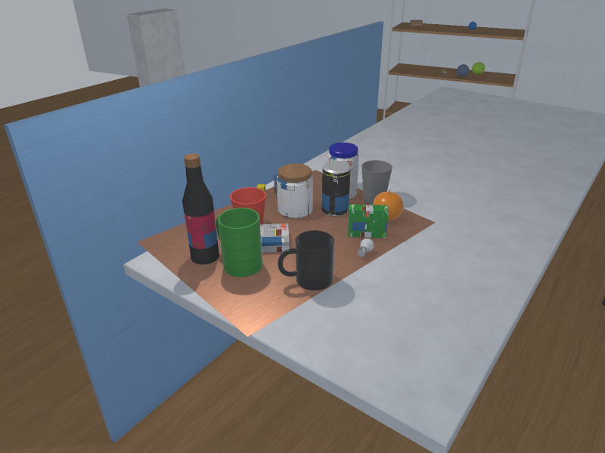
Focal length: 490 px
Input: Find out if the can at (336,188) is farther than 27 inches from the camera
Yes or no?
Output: yes
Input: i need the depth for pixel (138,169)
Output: 54.0 inches
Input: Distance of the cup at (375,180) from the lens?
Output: 46.5 inches
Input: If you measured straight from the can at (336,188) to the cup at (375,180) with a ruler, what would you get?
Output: 4.2 inches
